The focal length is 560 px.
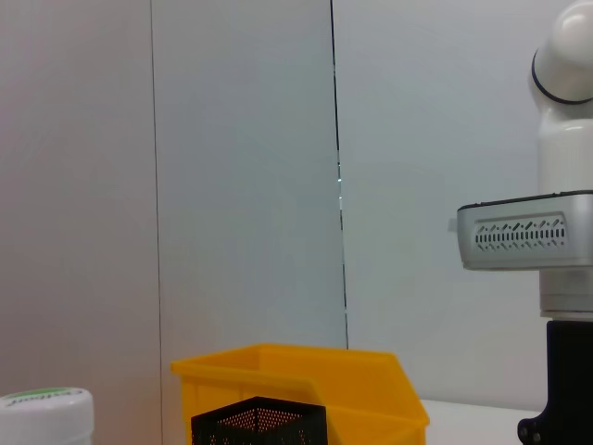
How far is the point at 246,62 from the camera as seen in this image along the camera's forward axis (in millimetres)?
806

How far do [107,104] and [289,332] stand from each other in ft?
1.363

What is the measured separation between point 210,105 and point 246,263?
0.216 metres

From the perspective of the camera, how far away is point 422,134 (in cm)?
90.3

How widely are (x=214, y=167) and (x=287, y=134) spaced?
0.180 m

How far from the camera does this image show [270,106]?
84.1 centimetres

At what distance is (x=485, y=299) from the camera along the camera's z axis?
83.9 cm

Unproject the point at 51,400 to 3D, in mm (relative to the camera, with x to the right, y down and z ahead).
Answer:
(-75, 56, 180)

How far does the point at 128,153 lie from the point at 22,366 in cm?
24.3

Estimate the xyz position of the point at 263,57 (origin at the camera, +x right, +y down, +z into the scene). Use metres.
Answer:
(-0.040, -0.249, 0.839)

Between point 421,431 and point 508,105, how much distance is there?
51.7cm

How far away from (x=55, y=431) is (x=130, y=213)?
46.4 centimetres

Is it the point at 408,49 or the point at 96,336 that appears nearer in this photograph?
the point at 96,336

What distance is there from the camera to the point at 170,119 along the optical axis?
679mm

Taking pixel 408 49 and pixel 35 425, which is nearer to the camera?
pixel 35 425

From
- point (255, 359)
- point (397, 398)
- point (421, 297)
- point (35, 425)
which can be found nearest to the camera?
point (35, 425)

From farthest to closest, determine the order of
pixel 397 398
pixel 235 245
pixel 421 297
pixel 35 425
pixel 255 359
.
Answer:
pixel 421 297
pixel 235 245
pixel 255 359
pixel 397 398
pixel 35 425

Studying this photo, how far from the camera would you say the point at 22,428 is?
0.169m

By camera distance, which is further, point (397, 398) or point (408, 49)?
point (408, 49)

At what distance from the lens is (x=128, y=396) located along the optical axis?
596 millimetres

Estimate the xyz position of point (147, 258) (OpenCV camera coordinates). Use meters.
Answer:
(-0.159, 0.037, 0.631)

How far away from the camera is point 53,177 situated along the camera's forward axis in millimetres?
547

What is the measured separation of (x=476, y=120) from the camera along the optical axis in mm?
860
